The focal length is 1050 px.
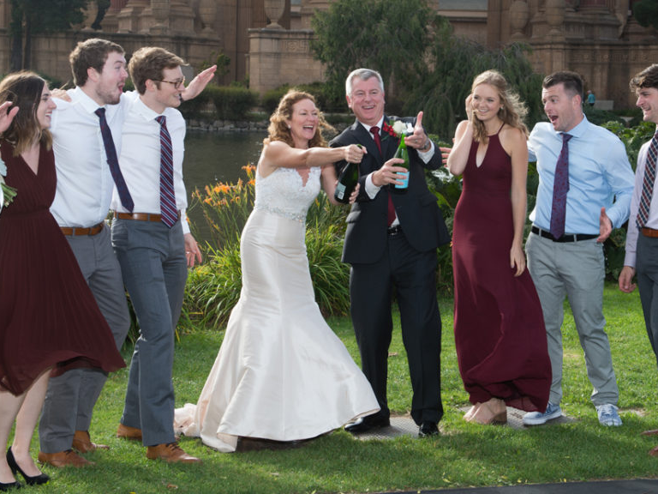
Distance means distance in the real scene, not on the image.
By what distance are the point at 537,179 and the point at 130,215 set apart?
6730 millimetres

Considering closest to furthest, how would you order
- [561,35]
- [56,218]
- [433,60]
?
[56,218] → [433,60] → [561,35]

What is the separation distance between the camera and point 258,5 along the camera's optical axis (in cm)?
5909

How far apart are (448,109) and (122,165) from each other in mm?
29397

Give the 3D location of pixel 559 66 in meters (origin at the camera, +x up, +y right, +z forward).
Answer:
(8.72, 11.12, 51.04)

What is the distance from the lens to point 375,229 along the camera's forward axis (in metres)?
6.40

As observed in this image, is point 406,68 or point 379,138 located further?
point 406,68

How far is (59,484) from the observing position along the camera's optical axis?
5.36m

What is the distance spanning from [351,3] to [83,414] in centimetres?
3895

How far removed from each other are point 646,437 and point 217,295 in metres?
5.24

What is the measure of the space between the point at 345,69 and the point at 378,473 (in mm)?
39696

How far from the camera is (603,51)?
2041 inches

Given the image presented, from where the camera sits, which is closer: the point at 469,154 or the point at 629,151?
the point at 469,154

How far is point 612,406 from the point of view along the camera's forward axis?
22.1ft

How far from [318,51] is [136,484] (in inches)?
1700

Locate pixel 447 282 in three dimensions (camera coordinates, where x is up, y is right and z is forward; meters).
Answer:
(-0.40, 1.33, 11.84)

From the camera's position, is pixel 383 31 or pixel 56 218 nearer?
pixel 56 218

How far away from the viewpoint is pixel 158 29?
54.7 m

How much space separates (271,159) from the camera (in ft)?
20.2

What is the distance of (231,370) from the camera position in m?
6.14

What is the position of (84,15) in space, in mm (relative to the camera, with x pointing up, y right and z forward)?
(13089, -13814, 59379)

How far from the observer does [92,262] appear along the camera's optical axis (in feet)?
18.5

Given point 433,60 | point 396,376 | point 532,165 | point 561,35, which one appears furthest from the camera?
point 561,35
